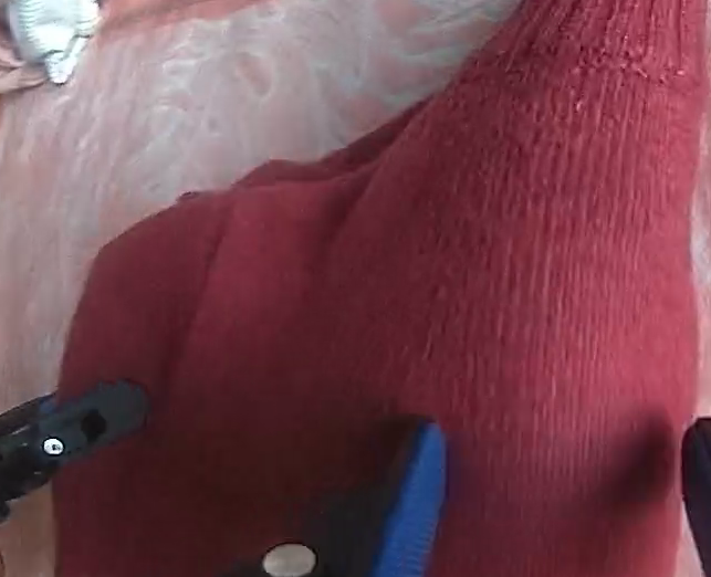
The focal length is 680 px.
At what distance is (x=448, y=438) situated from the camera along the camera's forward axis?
5.17 inches

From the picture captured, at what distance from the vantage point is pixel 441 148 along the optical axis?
15.5 centimetres

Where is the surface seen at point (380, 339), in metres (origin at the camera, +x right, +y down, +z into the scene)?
(0.006, 0.011, 0.152)

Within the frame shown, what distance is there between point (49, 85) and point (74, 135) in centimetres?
18.9

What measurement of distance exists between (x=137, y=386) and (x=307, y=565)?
17.2 cm

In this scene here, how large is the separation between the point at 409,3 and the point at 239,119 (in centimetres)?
11.5

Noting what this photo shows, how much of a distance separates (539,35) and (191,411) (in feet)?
0.508

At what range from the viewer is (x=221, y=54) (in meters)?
0.373

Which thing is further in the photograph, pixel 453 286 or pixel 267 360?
pixel 267 360

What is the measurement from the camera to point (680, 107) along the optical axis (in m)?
0.137

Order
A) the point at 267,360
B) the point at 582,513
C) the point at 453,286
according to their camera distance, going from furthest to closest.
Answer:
the point at 267,360 → the point at 453,286 → the point at 582,513

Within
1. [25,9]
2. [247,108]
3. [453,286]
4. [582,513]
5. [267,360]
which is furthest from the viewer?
[25,9]

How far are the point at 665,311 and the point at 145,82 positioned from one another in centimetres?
41.4

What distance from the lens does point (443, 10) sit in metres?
0.245

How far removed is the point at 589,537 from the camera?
118 mm

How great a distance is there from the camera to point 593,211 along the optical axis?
130 mm

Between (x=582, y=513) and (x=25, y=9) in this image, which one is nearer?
(x=582, y=513)

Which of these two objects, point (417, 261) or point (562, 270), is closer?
point (562, 270)

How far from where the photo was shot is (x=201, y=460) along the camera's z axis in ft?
0.680

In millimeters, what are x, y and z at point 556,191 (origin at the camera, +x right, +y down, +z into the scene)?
(41, -20, 133)

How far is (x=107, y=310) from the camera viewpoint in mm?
273

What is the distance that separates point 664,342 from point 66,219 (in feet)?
1.604

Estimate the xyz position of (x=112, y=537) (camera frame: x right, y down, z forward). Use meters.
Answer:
(-0.095, 0.089, 0.230)
